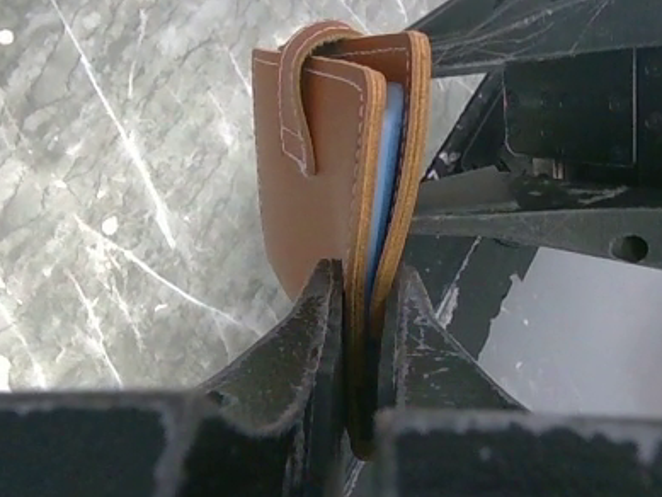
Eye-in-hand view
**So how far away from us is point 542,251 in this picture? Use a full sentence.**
The depth of point 542,251 is 523 mm.

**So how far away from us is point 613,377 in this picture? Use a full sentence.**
The depth of point 613,377 is 579 mm.

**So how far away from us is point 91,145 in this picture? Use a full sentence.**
The depth of point 91,145 is 322 mm.

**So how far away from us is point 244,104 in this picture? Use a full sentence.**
The depth of point 244,104 is 371 mm.

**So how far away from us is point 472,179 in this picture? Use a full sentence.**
The depth of point 472,179 is 206 mm.

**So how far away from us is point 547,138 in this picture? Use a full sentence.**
The depth of point 547,138 is 213 mm.

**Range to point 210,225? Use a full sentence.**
Point 210,225 is at a depth of 358 mm.

